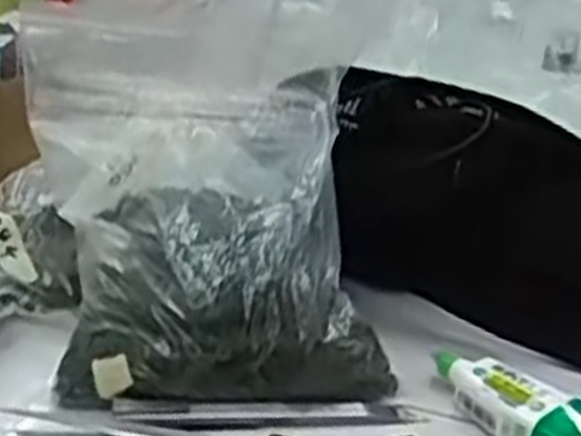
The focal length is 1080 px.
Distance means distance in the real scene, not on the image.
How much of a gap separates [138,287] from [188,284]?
0.078 feet

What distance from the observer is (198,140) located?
516mm

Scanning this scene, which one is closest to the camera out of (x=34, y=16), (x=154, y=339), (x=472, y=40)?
(x=154, y=339)

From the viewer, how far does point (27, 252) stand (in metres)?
0.51

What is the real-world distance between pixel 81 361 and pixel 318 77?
0.594 feet

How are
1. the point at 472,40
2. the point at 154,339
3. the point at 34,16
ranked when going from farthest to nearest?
the point at 472,40
the point at 34,16
the point at 154,339

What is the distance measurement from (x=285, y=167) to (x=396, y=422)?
0.414ft

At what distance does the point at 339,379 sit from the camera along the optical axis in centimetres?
47.8

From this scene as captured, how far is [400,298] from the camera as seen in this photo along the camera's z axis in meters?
0.56

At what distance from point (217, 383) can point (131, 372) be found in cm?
3.7

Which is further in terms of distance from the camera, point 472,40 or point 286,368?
point 472,40

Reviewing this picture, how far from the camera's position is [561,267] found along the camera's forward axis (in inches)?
20.35

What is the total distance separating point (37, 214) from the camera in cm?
52.0

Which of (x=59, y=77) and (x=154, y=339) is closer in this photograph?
(x=154, y=339)

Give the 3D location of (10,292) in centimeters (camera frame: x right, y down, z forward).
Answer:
(-12.7, 3.4, 49.1)

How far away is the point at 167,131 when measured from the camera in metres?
0.52

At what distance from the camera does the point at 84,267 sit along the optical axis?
1.631 feet

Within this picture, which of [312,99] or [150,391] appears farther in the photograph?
[312,99]

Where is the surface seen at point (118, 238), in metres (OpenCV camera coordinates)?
(-0.077, 0.009, 0.483)

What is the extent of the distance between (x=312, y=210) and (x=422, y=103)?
10.0 centimetres

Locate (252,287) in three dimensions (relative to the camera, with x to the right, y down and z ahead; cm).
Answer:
(-1.6, 3.0, 46.7)

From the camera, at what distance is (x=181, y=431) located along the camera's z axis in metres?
0.45
